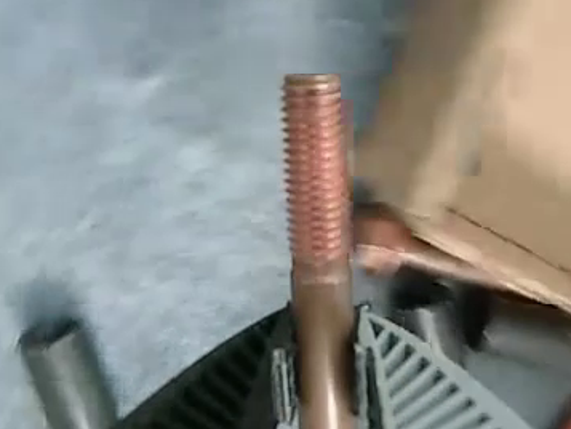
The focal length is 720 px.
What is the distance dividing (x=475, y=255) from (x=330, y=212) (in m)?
0.071

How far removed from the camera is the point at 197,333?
0.205 meters

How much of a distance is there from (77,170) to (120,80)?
0.025 meters

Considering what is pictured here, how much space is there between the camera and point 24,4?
0.178 metres

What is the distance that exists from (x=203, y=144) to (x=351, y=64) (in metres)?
0.046

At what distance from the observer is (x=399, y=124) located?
0.598 feet

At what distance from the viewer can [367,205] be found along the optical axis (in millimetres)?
206

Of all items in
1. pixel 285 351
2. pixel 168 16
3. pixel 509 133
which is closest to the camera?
pixel 285 351

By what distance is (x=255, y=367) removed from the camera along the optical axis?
0.115m

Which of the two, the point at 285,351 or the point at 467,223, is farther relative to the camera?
the point at 467,223

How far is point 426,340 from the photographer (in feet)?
0.710

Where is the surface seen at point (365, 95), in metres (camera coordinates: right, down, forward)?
(0.022, -0.033, 0.200)

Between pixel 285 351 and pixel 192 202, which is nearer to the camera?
pixel 285 351

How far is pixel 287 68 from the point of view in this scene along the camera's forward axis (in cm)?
19.4

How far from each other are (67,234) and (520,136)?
0.131 m

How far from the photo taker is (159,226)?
19.6cm

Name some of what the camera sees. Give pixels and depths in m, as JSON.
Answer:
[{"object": "bolt", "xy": [317, 213], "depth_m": 0.117}]

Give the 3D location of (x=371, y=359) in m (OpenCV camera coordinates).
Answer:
(0.014, 0.023, 0.113)
